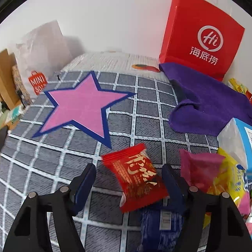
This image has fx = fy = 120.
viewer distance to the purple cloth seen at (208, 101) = 23.9 centimeters.
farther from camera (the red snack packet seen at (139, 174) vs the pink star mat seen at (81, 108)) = The pink star mat.
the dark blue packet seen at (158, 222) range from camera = 8.4 centimeters.
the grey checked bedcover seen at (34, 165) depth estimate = 11.5 centimeters.
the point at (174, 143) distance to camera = 15.8 centimeters.
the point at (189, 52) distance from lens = 25.9 centimeters.
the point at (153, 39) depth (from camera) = 33.5 centimeters.
